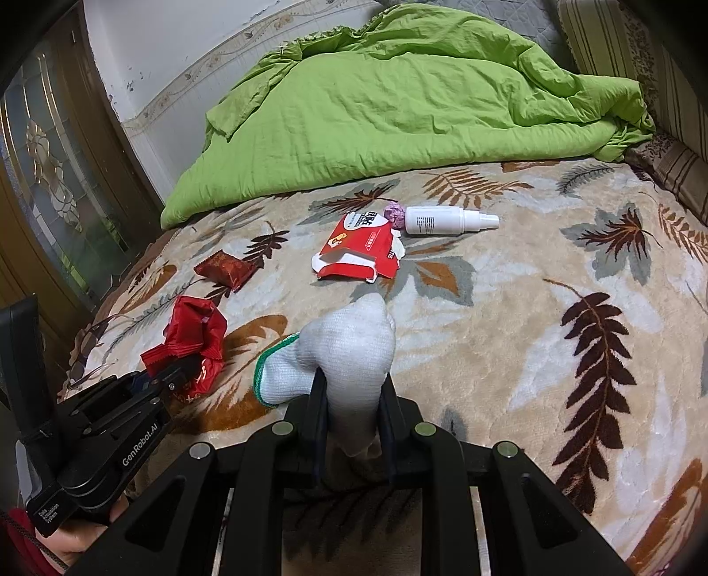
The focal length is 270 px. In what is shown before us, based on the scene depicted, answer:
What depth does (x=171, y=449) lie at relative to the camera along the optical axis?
160 millimetres

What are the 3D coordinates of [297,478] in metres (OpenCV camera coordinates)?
(-0.015, 0.048, 0.064)

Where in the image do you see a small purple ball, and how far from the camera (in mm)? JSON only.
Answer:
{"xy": [393, 211], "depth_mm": 268}

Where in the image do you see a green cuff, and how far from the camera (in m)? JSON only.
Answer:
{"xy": [336, 355], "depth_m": 0.096}

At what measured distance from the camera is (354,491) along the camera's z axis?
11.5cm

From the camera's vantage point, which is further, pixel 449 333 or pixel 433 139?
pixel 433 139

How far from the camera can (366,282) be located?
239mm

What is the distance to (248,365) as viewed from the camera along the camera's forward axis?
207mm

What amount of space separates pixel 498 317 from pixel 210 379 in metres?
0.21

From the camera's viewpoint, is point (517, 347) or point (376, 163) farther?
point (376, 163)

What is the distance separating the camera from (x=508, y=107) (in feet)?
1.23

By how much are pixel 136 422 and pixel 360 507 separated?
0.402 feet

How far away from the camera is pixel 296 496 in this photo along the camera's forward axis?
0.394ft

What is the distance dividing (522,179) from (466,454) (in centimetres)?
38.7

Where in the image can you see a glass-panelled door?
[56, 177]

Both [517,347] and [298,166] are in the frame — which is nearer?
[517,347]

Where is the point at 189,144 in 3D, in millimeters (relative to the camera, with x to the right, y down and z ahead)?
(-658, -665, 827)

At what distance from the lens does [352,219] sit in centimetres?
28.8

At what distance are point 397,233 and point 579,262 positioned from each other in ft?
0.61

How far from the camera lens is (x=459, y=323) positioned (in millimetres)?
176
